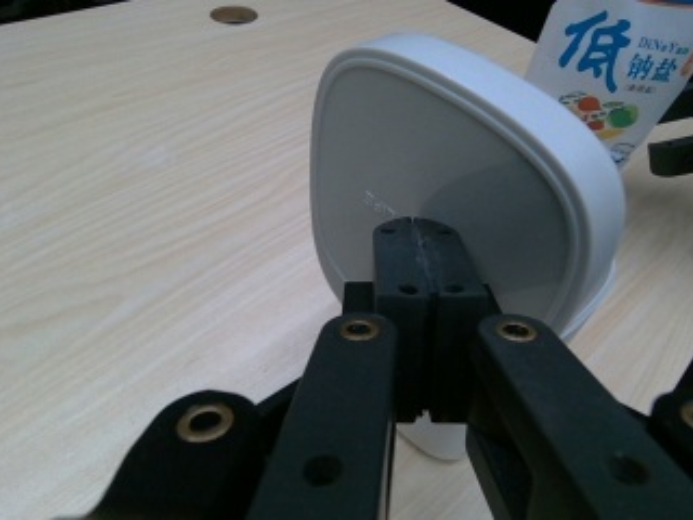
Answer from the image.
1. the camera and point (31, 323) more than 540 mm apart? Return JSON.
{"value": false}
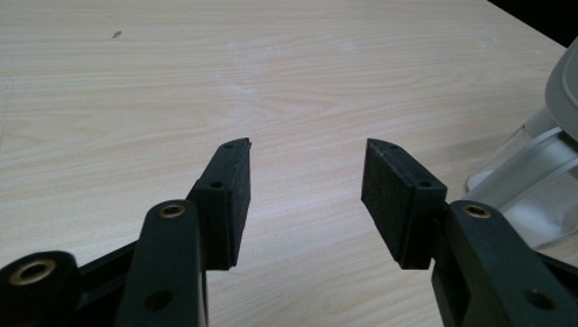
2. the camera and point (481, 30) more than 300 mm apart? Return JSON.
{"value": true}
